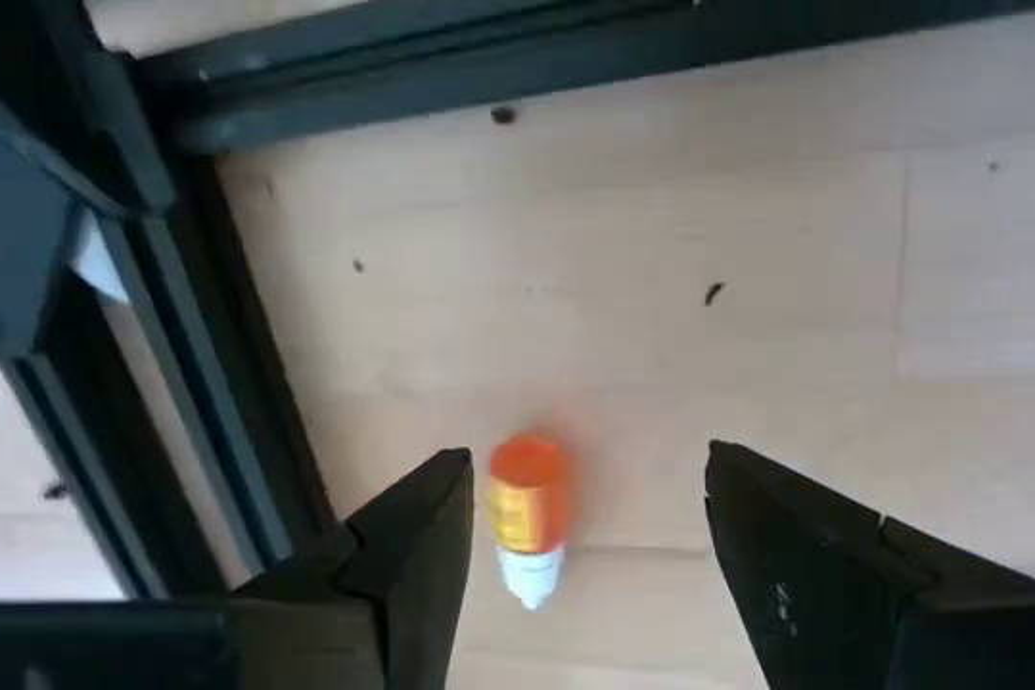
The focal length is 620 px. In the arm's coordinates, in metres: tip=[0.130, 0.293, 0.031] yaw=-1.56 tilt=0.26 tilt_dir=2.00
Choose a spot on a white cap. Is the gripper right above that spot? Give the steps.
White cap: at (531, 568)
Where the gripper would land: (608, 371)
Error right in the image ≈ -0.016 m
Error up in the image ≈ -0.051 m
Image right, in the arm's axes = (cos(yaw), sin(yaw)) = (cos(-1.56), sin(-1.56)) = (0.011, -1.000)
Image up, in the arm's axes = (-sin(yaw), cos(yaw)) = (1.000, 0.011)
Move = error right * image right + error up * image up = -0.016 * (0.011, -1.000) + (-0.051) * (1.000, 0.011) = (-0.051, 0.015) m
Goal = tip + move = (0.130, 0.293) + (-0.051, 0.015) = (0.079, 0.308) m
Length of the move = sqrt((-0.051)^2 + 0.015^2) = 0.053 m
Lined up (within 0.02 m)? 0.053 >= 0.02, so no
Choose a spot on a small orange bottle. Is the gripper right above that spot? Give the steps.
Small orange bottle: at (531, 462)
Where the gripper would land: (608, 371)
Error right in the image ≈ -0.016 m
Error up in the image ≈ -0.023 m
Image right, in the arm's axes = (cos(yaw), sin(yaw)) = (cos(-1.56), sin(-1.56)) = (0.011, -1.000)
Image up, in the arm's axes = (-sin(yaw), cos(yaw)) = (1.000, 0.011)
Move = error right * image right + error up * image up = -0.016 * (0.011, -1.000) + (-0.023) * (1.000, 0.011) = (-0.023, 0.016) m
Goal = tip + move = (0.130, 0.293) + (-0.023, 0.016) = (0.107, 0.309) m
Length of the move = sqrt((-0.023)^2 + 0.016^2) = 0.028 m
Lined up (within 0.02 m)? 0.028 >= 0.02, so no
